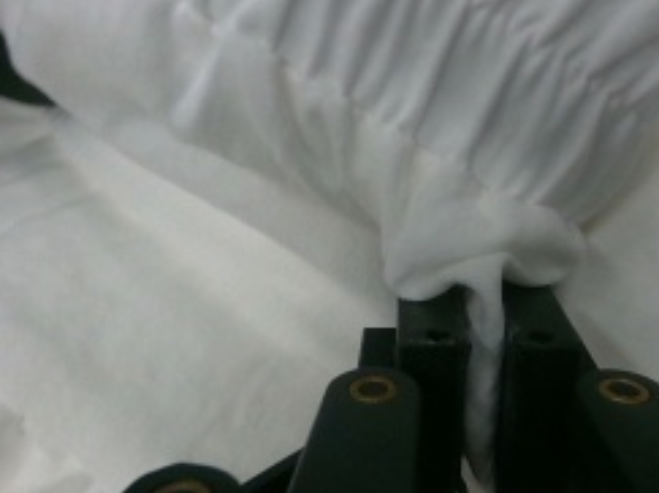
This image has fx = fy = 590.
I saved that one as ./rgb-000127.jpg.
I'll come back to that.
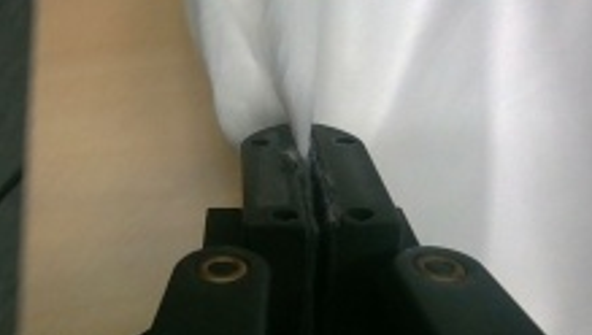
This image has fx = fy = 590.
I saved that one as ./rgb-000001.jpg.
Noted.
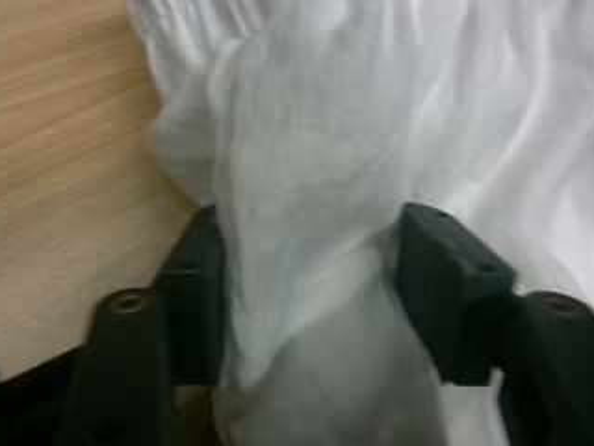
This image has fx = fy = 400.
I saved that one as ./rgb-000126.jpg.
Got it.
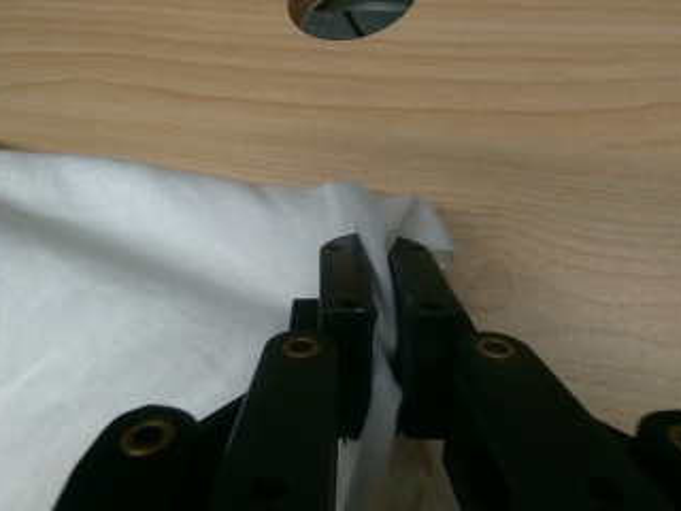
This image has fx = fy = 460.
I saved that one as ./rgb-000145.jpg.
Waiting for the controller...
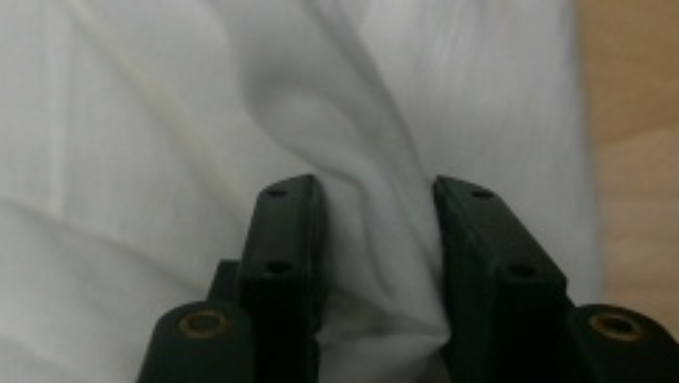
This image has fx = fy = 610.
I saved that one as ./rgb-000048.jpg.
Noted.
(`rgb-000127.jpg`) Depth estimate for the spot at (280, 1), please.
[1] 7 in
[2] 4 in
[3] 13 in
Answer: [2] 4 in
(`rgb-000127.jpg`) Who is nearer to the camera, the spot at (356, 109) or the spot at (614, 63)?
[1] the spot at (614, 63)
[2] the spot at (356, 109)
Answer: [1] the spot at (614, 63)
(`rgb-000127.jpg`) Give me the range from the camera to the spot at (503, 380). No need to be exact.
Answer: 3 in
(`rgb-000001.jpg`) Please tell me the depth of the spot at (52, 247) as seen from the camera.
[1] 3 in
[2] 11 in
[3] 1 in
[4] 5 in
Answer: [4] 5 in
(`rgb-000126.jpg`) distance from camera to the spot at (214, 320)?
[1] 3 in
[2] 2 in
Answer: [1] 3 in
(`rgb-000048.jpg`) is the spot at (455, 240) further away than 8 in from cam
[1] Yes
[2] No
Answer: [2] No
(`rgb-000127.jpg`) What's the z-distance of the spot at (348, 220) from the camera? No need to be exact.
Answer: 4 in
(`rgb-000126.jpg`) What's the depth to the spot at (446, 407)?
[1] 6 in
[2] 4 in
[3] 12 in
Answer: [2] 4 in
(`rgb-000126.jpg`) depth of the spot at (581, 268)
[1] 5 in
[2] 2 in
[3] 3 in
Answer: [1] 5 in
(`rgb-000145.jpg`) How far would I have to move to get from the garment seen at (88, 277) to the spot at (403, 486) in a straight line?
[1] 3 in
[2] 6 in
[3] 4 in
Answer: [3] 4 in
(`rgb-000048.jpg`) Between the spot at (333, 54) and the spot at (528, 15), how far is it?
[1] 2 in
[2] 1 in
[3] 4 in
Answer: [1] 2 in
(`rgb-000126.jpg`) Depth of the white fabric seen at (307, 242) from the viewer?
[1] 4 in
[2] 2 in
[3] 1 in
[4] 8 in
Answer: [1] 4 in
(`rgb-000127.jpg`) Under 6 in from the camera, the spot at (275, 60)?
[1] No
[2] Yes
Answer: [2] Yes
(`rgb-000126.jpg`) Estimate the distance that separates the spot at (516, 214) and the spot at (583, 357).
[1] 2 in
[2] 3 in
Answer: [2] 3 in
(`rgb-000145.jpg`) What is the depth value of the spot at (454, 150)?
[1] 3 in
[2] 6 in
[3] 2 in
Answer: [2] 6 in
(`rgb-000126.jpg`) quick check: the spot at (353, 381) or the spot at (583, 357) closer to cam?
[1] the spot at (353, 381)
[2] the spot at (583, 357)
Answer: [2] the spot at (583, 357)
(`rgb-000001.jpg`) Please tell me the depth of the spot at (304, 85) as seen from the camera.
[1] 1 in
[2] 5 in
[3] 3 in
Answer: [2] 5 in
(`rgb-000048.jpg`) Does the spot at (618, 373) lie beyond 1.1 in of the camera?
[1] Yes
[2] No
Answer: [1] Yes
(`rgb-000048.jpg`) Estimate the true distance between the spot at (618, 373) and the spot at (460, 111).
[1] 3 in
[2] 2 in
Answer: [1] 3 in
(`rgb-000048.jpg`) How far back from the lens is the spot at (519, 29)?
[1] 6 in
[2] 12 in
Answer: [1] 6 in
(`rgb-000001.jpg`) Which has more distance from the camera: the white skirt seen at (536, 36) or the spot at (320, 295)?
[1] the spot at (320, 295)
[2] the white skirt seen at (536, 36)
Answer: [2] the white skirt seen at (536, 36)
